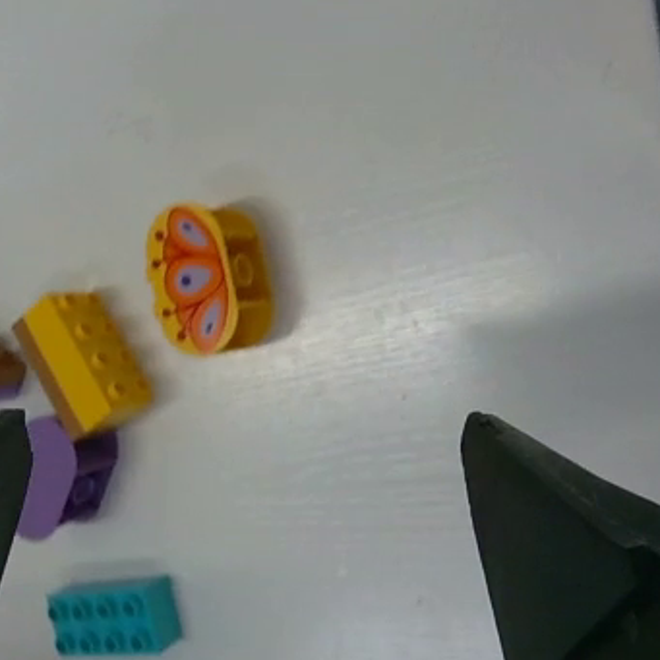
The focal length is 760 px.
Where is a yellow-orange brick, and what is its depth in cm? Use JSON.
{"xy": [76, 353], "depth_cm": 33.9}
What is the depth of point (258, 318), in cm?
31.7
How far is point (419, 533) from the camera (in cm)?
30.3
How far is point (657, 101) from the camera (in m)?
0.253
